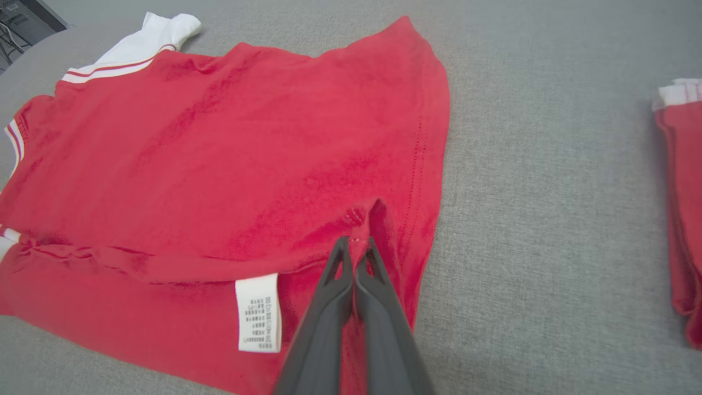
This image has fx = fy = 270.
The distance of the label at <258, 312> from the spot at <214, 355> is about 52 mm.
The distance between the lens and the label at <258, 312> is 119 mm.
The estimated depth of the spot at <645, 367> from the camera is 110 mm.
